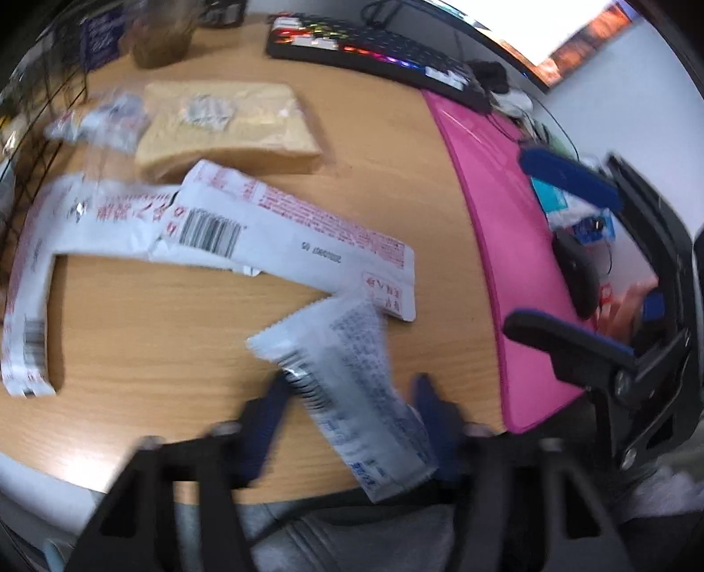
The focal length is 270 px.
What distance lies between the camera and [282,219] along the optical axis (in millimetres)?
126

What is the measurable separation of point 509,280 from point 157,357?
255 millimetres

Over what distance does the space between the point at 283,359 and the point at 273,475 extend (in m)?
0.06

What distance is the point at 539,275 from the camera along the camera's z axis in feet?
0.76

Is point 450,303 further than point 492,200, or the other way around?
point 492,200

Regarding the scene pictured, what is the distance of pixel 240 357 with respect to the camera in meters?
0.12

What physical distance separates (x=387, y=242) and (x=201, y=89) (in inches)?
6.42

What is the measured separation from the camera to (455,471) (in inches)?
2.43

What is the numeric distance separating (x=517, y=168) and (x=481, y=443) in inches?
13.99

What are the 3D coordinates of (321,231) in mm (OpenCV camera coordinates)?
(-15, -28, 137)

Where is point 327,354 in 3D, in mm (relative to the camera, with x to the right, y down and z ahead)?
(-10, 29, 113)

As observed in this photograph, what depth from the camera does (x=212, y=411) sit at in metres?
0.11

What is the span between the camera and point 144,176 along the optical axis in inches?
4.16

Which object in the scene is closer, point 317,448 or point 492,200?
point 317,448

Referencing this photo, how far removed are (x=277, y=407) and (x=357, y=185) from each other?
0.15 metres

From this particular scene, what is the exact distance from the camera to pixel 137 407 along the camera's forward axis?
0.09 meters

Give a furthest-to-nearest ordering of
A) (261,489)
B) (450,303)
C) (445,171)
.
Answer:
(445,171)
(450,303)
(261,489)

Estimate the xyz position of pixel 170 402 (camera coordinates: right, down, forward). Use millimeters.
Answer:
(-86, 54, 100)

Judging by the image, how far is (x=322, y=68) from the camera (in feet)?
0.73

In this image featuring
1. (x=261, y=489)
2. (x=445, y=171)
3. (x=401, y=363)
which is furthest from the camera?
(x=445, y=171)

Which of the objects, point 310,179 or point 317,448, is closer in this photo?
point 317,448

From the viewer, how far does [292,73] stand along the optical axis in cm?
20.3

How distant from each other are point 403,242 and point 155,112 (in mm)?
180
